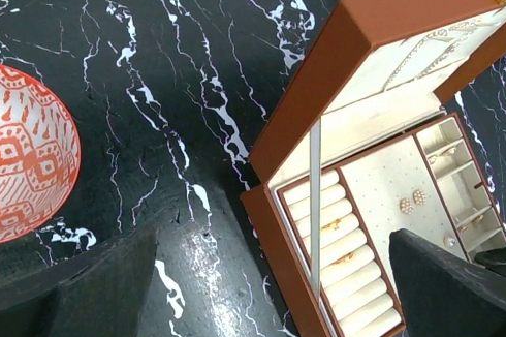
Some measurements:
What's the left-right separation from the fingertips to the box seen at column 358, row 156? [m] Right: 0.07 m.
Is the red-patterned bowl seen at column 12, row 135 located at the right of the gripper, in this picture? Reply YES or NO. NO.
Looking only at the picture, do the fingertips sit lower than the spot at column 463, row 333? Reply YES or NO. NO.
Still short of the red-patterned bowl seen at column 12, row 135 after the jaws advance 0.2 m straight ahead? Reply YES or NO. NO.
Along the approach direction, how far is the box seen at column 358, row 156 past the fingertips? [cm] 17 cm.
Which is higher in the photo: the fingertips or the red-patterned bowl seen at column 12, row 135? The red-patterned bowl seen at column 12, row 135.
